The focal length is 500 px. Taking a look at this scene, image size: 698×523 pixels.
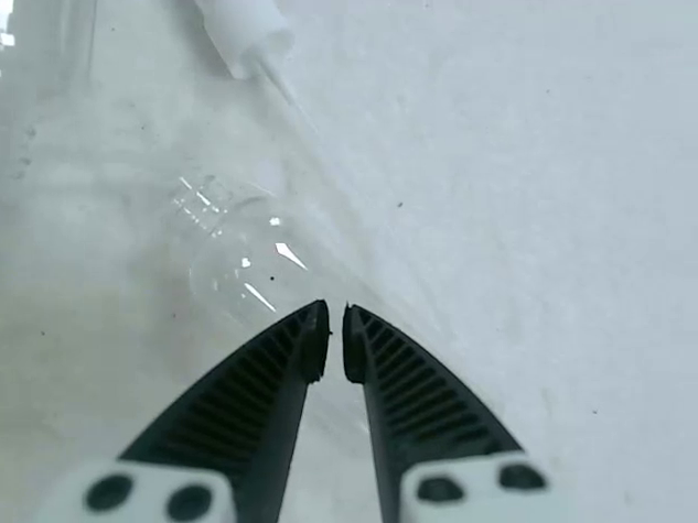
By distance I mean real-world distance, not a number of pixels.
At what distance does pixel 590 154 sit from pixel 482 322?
0.08 meters

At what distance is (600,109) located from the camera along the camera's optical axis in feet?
0.67

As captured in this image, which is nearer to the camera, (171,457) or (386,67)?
(171,457)

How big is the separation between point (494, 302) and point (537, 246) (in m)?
0.03

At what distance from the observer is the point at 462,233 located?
0.19m

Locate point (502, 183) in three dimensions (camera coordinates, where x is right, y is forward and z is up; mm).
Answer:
(61, 196, 31)

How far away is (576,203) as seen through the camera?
204mm

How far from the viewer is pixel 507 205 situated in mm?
198

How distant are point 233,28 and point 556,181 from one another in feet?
0.44

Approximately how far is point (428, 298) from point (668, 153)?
0.13m

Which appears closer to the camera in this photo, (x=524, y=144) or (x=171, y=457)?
(x=171, y=457)

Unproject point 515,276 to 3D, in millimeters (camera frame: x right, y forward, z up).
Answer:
(67, 200, -6)

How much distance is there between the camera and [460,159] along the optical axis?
19.2 centimetres

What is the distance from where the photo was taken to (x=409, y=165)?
0.19 metres

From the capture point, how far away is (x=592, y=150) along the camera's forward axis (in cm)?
20.4

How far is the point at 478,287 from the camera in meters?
0.20

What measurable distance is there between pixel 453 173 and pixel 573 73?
6.7cm

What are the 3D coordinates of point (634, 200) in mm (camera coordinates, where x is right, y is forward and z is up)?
(121, 210, 26)

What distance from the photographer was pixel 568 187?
203 mm

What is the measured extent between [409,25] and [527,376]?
0.14 m
